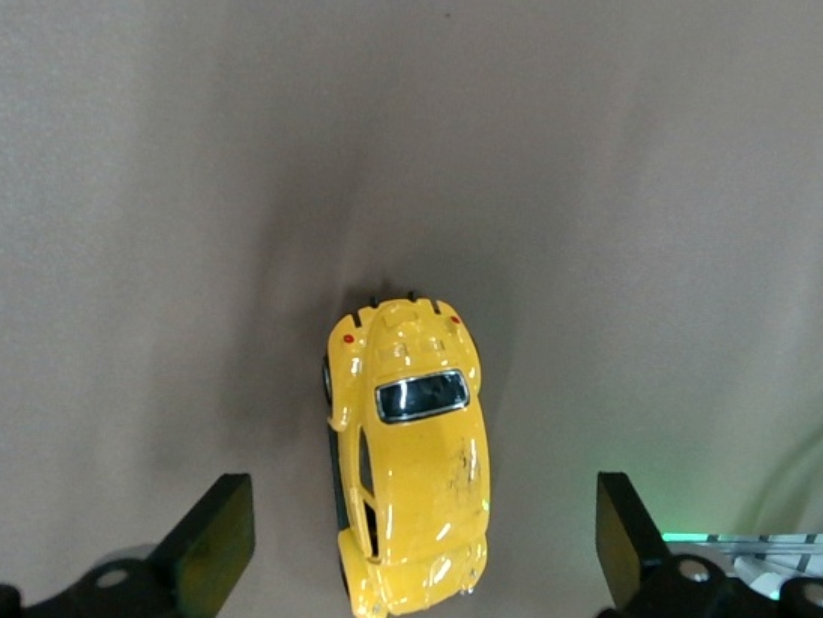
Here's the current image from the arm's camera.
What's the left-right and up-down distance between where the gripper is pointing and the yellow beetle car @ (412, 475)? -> Left by 0.003 meters / up by 0.005 meters.
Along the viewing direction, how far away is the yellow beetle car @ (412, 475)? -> Approx. 0.158 meters.
